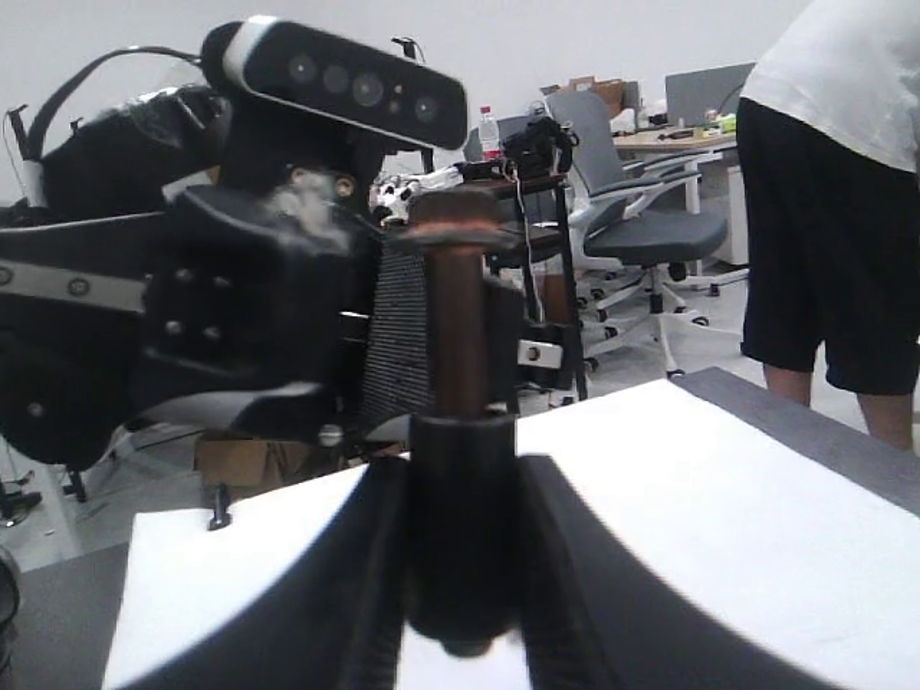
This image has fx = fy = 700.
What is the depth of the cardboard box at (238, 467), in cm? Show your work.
True size ≈ 33.2 cm
Endpoints: (195, 463), (304, 475)
Apparent size = √((304 − 195)² + (475 − 463)²) = 110 px
Depth = focal length × true size ÷ apparent size = 700 × 33.2 ÷ 110 = 211.3 cm
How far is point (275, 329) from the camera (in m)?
0.163
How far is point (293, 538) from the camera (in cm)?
64.5
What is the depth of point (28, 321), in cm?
16.5
